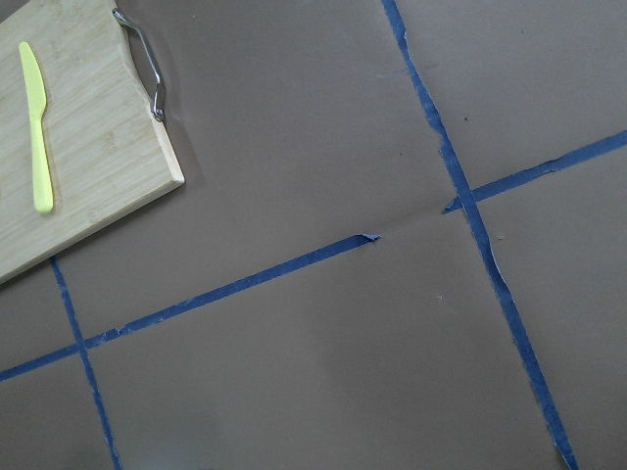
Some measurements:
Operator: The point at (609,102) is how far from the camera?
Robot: 32.0 centimeters.
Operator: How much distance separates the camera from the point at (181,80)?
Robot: 42.1 centimeters.
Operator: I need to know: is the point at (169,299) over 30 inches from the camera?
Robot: No.
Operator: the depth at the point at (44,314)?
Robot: 47.1 centimeters.
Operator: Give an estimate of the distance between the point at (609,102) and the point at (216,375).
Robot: 38.4 centimeters.
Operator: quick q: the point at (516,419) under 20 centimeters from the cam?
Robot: No.
